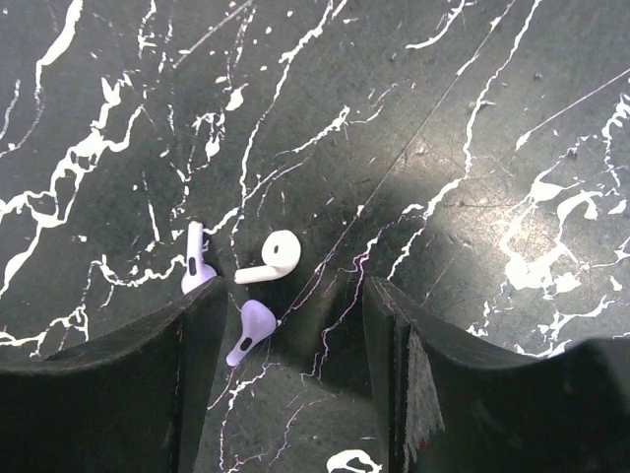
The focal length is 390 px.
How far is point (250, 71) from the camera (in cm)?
15.9
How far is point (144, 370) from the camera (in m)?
0.072
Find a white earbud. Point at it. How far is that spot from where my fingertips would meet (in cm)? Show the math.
Where the fingertips would meet: pixel (294, 284), depth ~ 14.9 cm
White earbud: pixel (281, 248), depth ~ 15.8 cm
Ahead = object depth - fingertip depth = 15.8 - 14.9 = 0.9 cm
Right of the fingertips ~ -0.6 cm
Down from the fingertips ~ -1.3 cm
Straight-line distance = sqrt(ahead**2 + right**2 + down**2) = sqrt(0.9**2 + (-0.6)**2 + (-1.3)**2) = 1.7 cm
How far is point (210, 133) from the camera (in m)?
0.166
